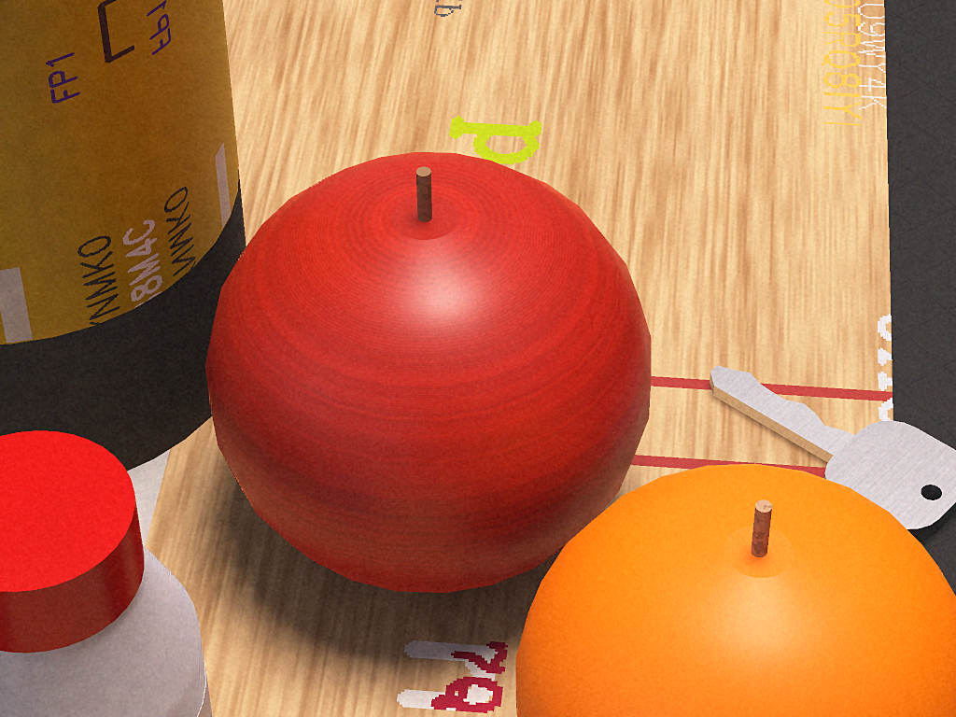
Can you estimate how far the point at 340,416 is from the key at 862,458?
[A] 6.8 centimeters
[B] 11.7 centimeters
B
Determine whether the point at 893,587 or the key at 862,458 is closer to the camera.
[A] the point at 893,587
[B] the key at 862,458
A
What is the distance between the camera and the point at 242,168?
[A] 12.5 centimeters
[B] 55.4 centimeters
[C] 26.4 centimeters
B
Work out how far the point at 778,524 is from the camera's viewpoint.
[A] 20.0 centimeters
[B] 75.3 centimeters
[C] 38.8 centimeters
C
Depth to the point at 380,313, please.
[A] 24.1 centimeters
[B] 42.0 centimeters
[C] 13.9 centimeters
[D] 73.2 centimeters
B
